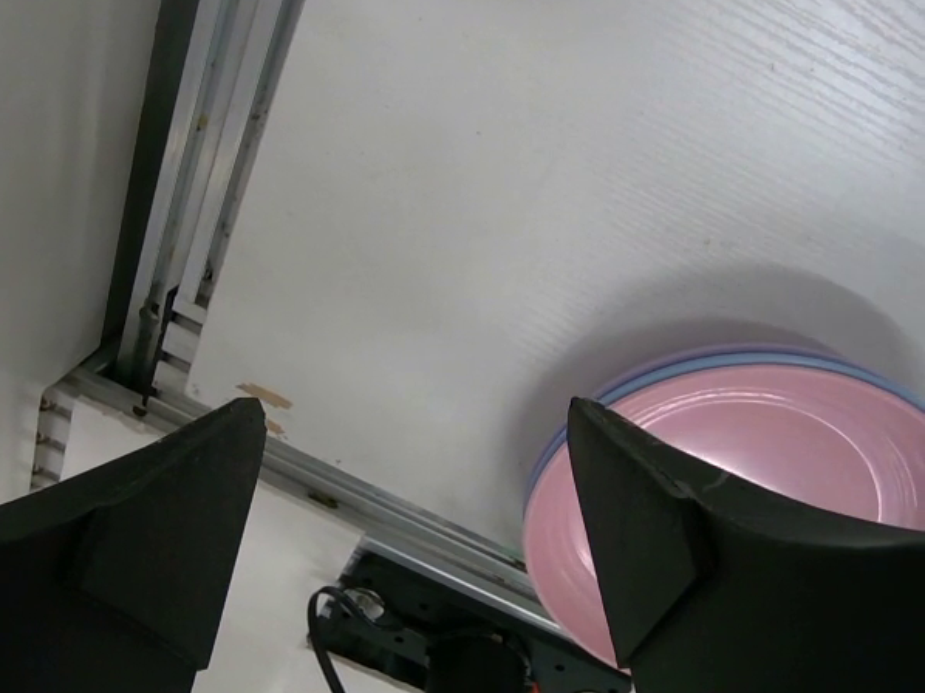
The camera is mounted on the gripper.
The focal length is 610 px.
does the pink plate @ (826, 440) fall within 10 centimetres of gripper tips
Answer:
No.
